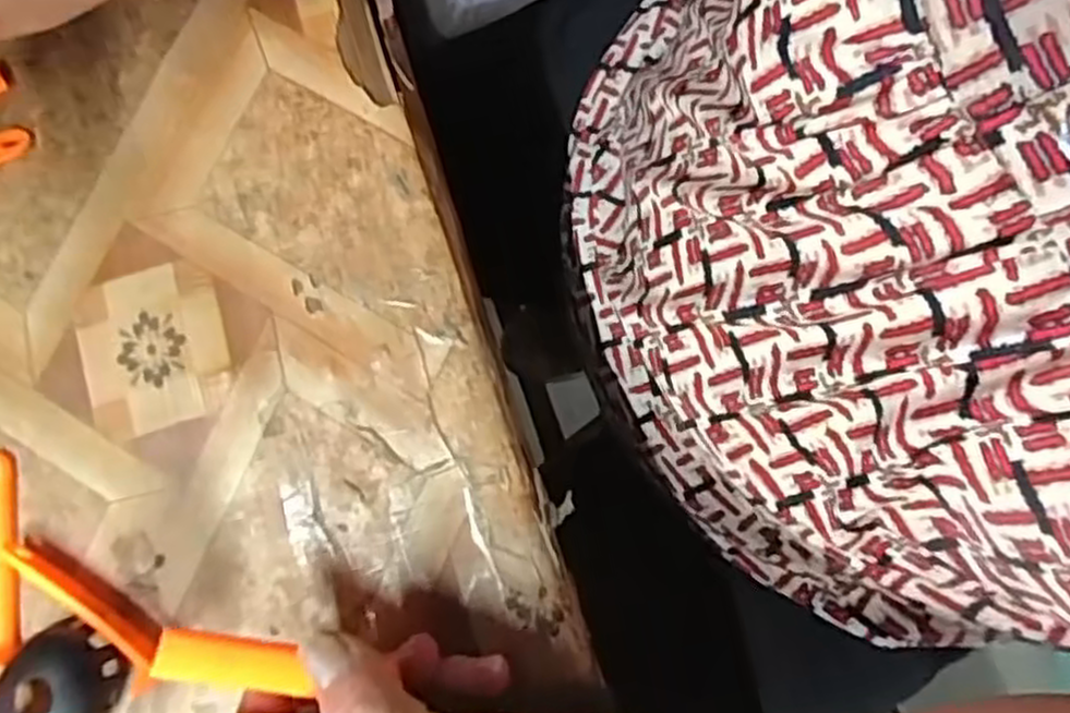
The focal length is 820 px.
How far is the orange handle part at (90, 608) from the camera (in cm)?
29.8
